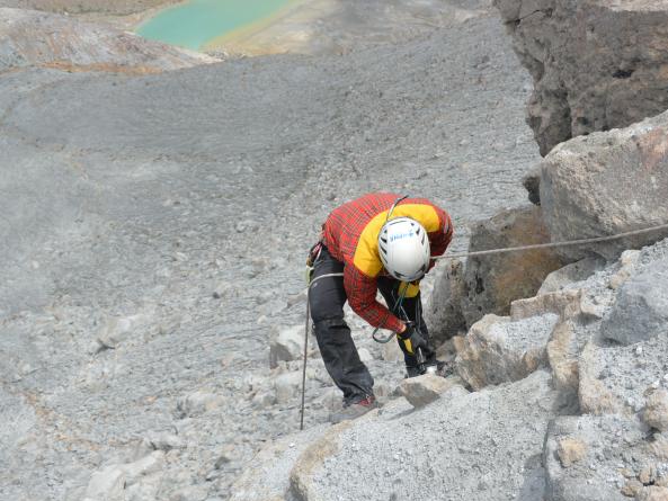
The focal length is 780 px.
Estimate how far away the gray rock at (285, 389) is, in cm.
729.7
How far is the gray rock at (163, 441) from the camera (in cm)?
725.4
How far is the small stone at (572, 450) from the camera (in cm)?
320.7
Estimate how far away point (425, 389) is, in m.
4.551
